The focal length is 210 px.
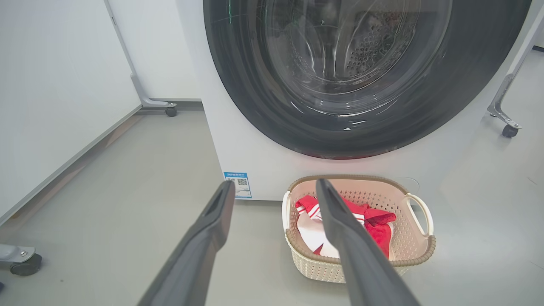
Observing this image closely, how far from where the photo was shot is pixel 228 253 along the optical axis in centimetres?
45.5

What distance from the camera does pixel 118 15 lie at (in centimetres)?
76.9

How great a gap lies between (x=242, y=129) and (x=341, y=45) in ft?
0.747

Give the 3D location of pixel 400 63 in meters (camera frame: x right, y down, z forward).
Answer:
(0.199, -0.129, 0.318)

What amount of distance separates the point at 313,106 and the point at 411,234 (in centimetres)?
28.0

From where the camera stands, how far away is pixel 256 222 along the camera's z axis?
51.1 centimetres

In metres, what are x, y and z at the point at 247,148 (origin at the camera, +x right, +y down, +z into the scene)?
(-0.051, 0.005, 0.447)

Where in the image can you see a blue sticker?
(237, 185)

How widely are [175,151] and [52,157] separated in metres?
0.380

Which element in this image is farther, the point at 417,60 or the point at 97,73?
the point at 97,73

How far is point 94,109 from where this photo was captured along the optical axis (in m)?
0.770

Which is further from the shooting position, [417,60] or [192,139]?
[192,139]

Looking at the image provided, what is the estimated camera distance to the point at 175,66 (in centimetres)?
87.3

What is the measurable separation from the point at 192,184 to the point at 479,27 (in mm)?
690

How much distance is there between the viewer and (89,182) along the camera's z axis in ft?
2.160

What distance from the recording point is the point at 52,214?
569 millimetres

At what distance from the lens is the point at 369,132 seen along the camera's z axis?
13.86 inches

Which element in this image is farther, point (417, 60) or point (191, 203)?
point (191, 203)

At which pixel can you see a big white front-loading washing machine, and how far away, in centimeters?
[263,161], 46.2 centimeters
